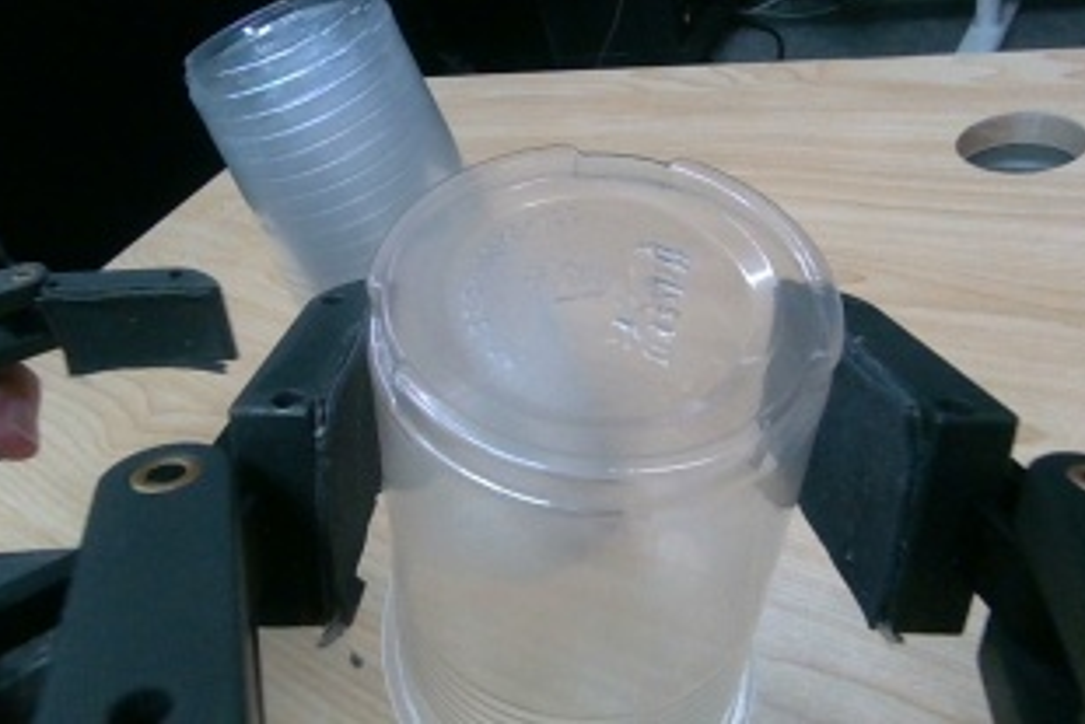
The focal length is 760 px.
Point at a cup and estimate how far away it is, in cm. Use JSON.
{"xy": [309, 96], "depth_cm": 16.3}
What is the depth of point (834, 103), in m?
0.413
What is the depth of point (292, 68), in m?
0.162
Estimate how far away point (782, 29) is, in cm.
178.7
